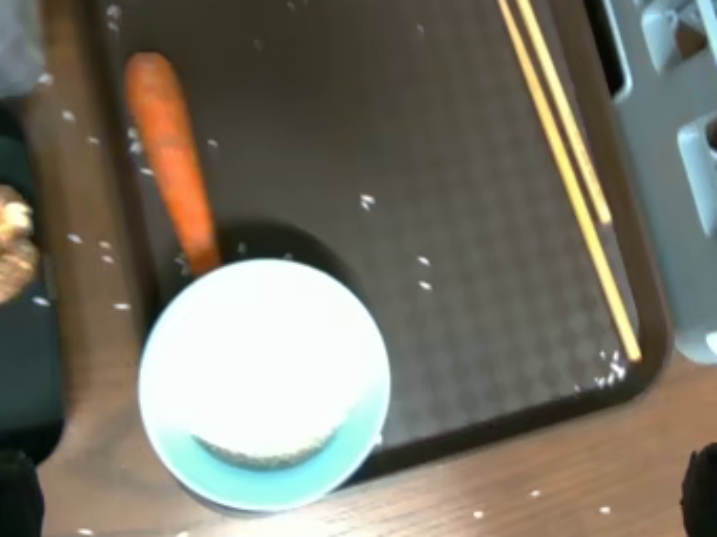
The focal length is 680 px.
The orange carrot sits 30.6cm from the gripper's fingertips.
